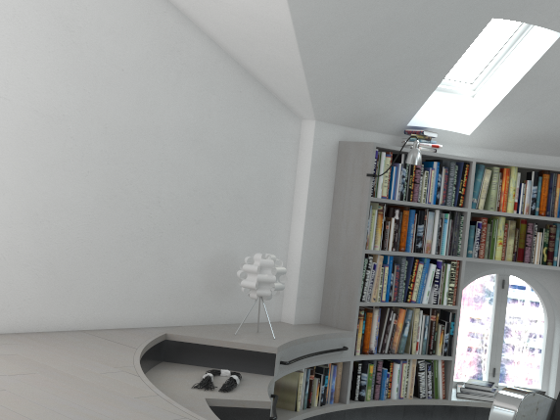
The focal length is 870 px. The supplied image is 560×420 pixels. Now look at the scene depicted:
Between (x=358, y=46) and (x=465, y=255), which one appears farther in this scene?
(x=465, y=255)

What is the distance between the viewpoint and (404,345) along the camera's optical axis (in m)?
6.54

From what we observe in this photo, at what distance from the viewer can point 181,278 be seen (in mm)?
5663

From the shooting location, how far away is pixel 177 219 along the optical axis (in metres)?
5.60

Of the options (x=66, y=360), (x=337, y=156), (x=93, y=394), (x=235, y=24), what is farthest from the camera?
(x=337, y=156)

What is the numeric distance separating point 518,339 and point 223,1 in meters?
20.6

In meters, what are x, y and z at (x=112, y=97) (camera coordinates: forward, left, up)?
(5.19, 0.98, 0.66)

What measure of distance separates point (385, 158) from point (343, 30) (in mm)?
1306

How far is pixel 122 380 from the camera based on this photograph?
156 inches

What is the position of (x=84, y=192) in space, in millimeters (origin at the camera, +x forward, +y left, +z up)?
(5115, 1124, 103)

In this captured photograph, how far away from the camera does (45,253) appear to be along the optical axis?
497 centimetres

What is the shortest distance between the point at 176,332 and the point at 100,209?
2.94 ft

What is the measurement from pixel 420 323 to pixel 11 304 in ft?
10.2

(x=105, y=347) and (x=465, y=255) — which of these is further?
(x=465, y=255)

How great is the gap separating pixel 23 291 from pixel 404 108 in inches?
120

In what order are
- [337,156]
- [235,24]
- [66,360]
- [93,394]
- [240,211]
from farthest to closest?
[337,156]
[240,211]
[235,24]
[66,360]
[93,394]

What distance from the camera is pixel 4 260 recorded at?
4805 mm

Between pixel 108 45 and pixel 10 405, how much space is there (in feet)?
8.05

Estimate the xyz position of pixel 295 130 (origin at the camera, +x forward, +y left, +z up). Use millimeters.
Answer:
(6278, -112, 574)

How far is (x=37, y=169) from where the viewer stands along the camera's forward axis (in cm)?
490

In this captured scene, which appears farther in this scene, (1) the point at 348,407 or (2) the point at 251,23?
(1) the point at 348,407

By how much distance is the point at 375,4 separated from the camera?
511cm

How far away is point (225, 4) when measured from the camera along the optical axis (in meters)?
5.16
